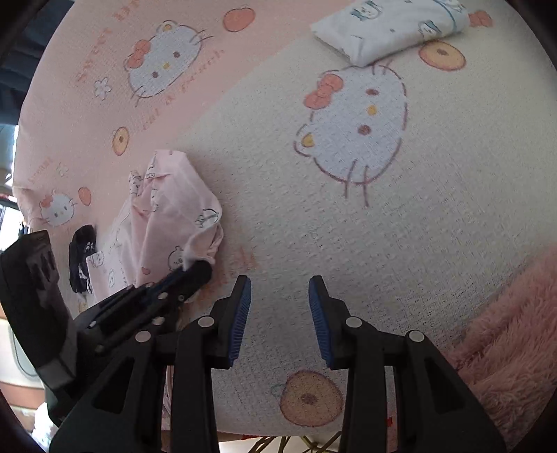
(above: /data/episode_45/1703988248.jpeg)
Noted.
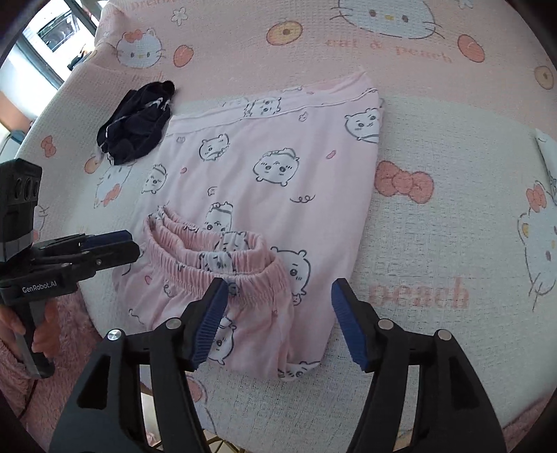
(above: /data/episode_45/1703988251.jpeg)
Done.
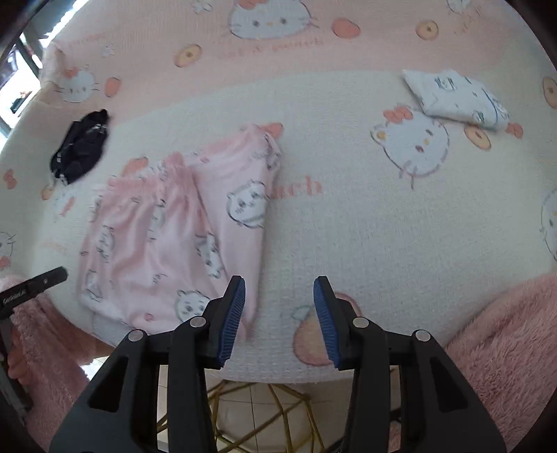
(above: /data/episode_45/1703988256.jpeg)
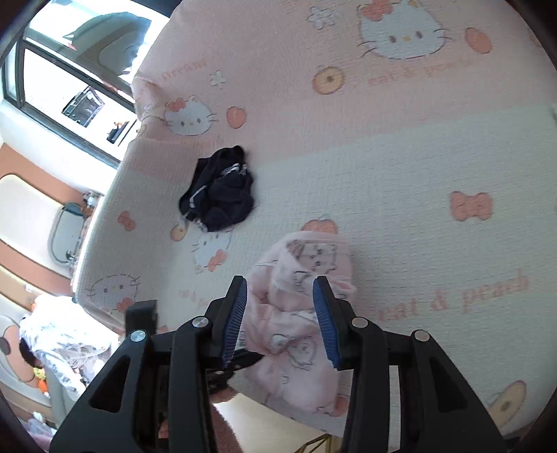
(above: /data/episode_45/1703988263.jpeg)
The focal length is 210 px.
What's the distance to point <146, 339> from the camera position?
~6.0 cm
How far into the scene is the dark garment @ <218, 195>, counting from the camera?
~39.4 cm
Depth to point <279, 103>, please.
~41.5 cm
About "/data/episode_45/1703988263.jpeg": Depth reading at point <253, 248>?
~31.5 cm
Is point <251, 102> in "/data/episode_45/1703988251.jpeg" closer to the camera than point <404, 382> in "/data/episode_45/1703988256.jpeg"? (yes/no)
no
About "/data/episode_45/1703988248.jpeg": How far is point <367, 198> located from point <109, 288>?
~44.0 cm
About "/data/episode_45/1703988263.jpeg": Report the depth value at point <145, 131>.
~47.6 cm
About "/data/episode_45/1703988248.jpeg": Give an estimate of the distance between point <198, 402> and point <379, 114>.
~19.3 cm
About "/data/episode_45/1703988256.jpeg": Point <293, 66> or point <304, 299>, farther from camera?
point <293, 66>
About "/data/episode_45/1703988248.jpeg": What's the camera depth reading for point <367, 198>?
~13.1 cm
